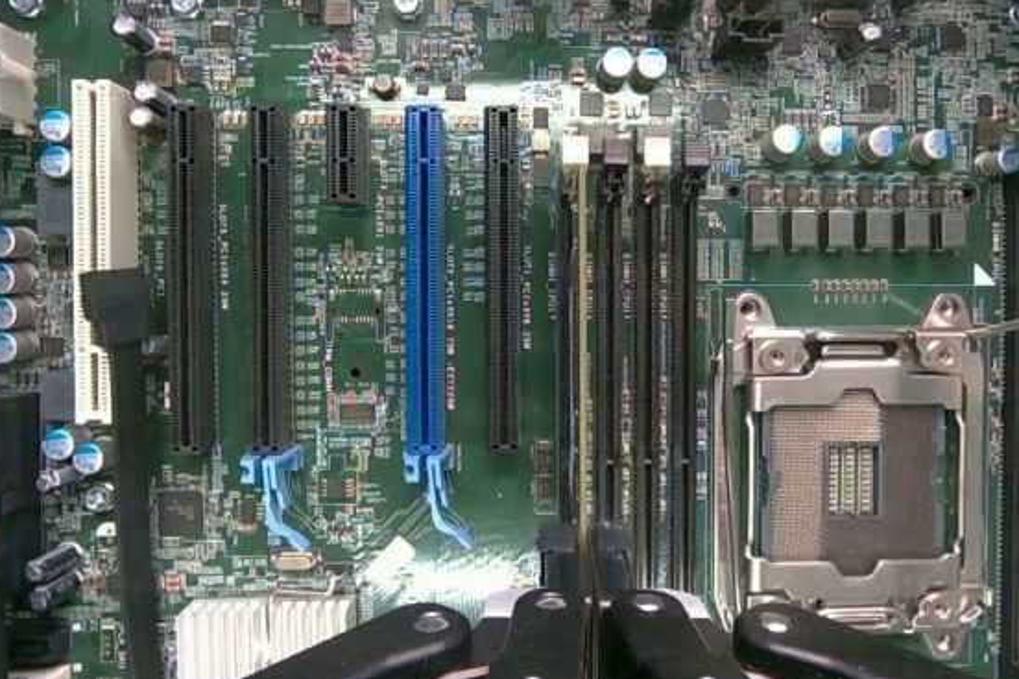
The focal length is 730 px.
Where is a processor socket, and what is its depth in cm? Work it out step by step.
Position in the image: (857, 452)
Opposite edges: (719, 475), (983, 475)
Size in pixels = 983 − 719 = 264 px
Real size ≈ 7.5 cm
Depth = focal length × real size ÷ size in pixels = 730 × 7.5 ÷ 264 = 20.7 cm
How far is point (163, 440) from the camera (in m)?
0.194
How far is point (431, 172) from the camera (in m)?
0.189
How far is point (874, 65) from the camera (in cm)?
20.0
